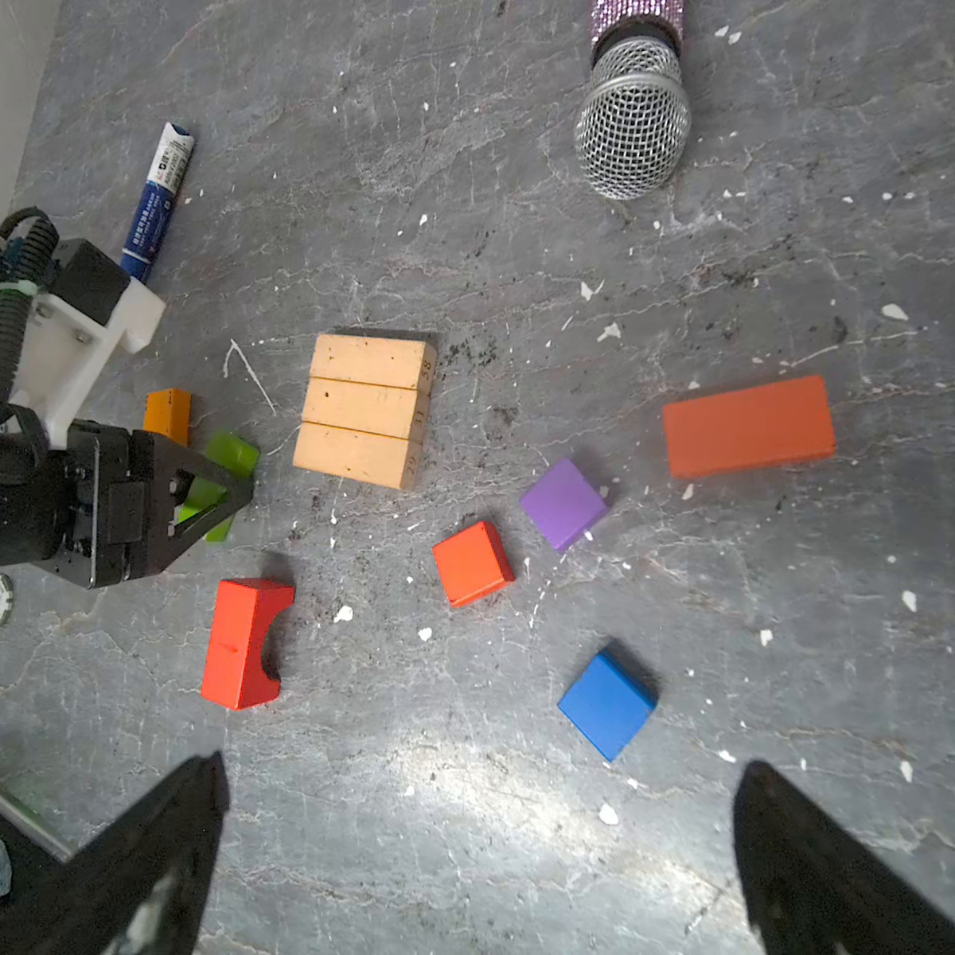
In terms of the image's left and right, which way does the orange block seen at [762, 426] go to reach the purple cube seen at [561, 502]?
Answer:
left
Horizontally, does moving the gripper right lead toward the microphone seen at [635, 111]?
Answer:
yes
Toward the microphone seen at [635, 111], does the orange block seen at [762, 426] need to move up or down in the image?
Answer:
up
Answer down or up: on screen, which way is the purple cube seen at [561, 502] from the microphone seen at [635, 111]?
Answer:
down
